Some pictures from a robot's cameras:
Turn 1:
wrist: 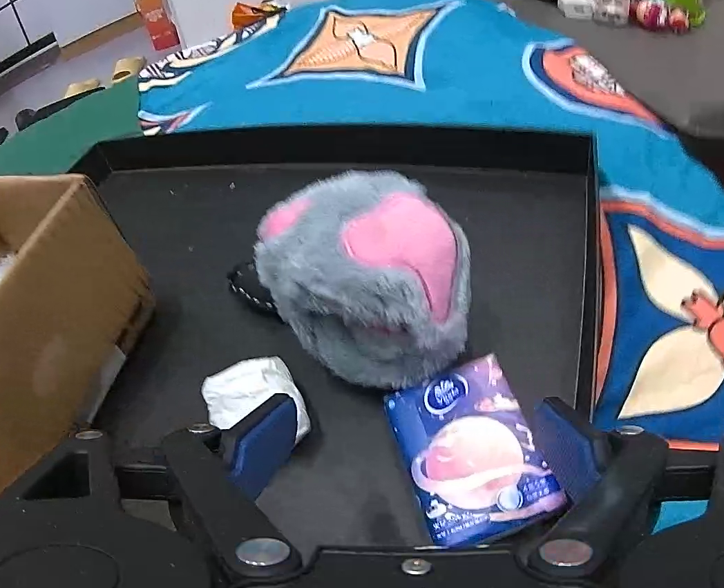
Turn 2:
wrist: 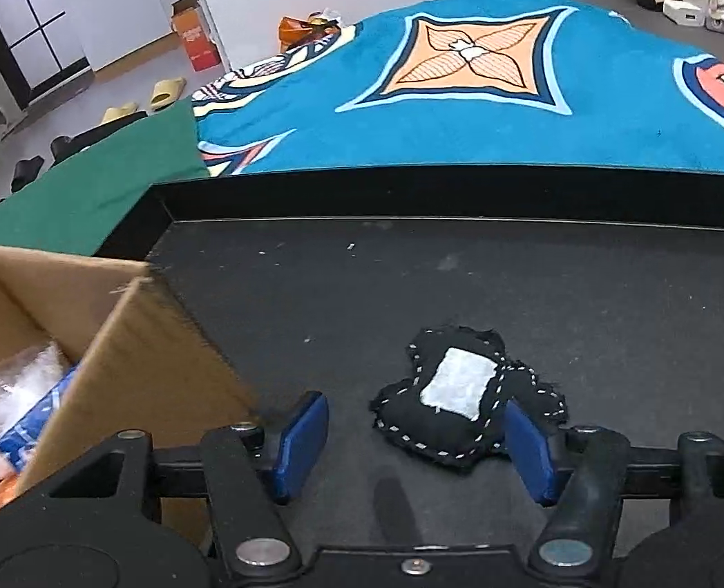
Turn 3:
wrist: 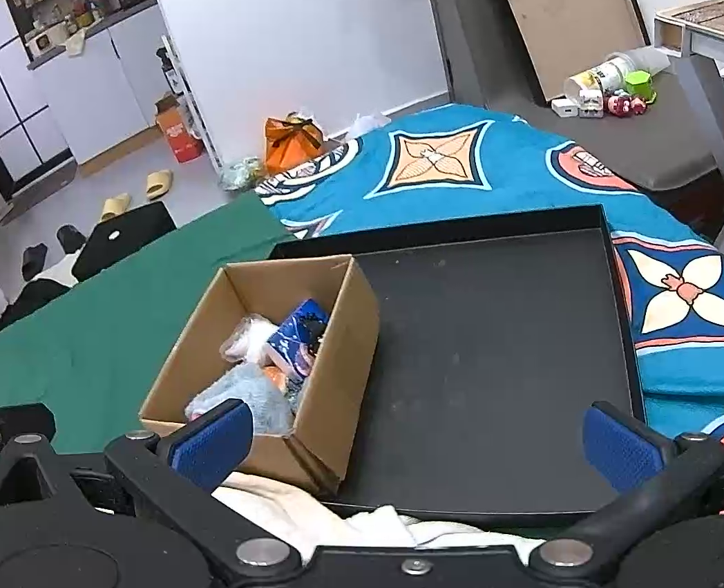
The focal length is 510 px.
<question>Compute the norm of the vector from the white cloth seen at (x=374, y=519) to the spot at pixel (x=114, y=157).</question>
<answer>They're about 286.5 cm apart.</answer>
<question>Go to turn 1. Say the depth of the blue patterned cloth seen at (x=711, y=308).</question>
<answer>I'd estimate 21.4 cm.</answer>
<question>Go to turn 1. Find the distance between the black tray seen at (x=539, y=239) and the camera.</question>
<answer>Somewhere near 26.6 cm.</answer>
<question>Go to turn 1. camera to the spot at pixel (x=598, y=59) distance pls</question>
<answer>45.2 cm, roughly.</answer>
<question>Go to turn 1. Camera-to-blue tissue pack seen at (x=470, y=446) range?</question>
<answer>The camera is 18.5 cm from the blue tissue pack seen at (x=470, y=446).</answer>
